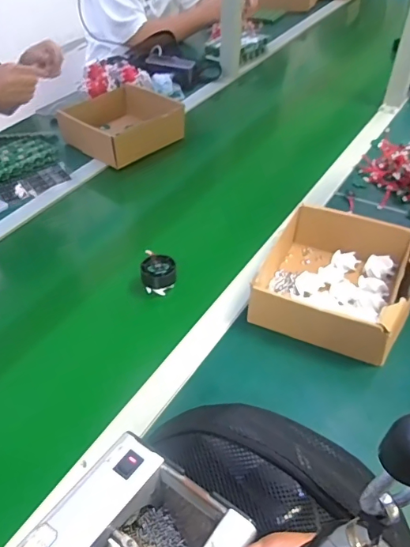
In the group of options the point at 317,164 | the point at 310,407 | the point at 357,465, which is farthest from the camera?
the point at 317,164

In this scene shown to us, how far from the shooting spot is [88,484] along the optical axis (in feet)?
1.004

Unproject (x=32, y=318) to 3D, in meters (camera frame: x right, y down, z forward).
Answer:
(-0.272, 0.074, 0.688)

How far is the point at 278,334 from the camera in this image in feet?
2.033

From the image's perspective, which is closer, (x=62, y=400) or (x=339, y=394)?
(x=339, y=394)

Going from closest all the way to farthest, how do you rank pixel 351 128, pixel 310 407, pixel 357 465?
1. pixel 357 465
2. pixel 310 407
3. pixel 351 128

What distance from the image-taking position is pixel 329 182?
961 millimetres

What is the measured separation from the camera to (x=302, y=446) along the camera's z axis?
0.441 metres

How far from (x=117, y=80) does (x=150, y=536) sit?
1.161 m

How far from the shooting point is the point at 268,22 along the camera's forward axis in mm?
1681

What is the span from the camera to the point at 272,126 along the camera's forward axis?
1903 mm

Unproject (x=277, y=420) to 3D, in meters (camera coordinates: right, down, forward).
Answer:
(0.079, 0.163, 0.482)

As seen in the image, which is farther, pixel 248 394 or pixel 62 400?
pixel 62 400

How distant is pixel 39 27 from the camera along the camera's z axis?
2216mm

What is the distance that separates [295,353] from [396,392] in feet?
0.421

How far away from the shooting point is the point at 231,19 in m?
1.266

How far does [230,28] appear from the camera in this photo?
4.206 feet

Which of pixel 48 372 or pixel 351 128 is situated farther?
pixel 351 128

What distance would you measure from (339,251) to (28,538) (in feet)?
1.994

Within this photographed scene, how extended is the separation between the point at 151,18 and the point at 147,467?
5.516 ft

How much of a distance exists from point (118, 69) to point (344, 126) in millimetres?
850

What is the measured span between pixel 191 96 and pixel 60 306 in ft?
2.786

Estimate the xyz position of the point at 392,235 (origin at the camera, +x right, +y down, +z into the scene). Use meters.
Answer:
(0.272, -0.048, 0.706)
